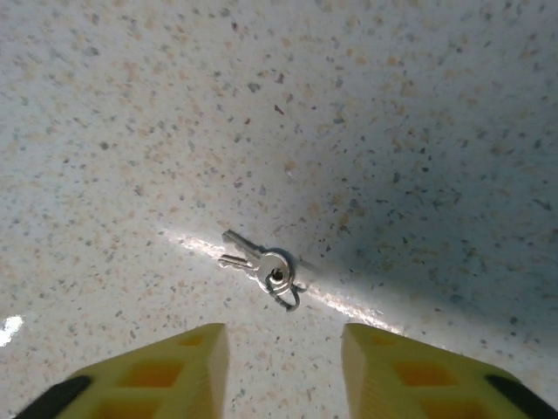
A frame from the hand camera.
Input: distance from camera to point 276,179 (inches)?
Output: Approximately 4.8 inches.
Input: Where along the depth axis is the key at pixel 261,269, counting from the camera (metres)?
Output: The key at pixel 261,269 sits about 0.131 metres away.
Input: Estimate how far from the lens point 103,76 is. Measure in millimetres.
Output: Somewhere near 135 millimetres.
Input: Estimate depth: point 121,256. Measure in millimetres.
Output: 151 millimetres.
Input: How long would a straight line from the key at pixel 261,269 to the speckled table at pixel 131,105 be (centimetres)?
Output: Approximately 8.3 centimetres.
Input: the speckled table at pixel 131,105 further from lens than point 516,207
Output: yes
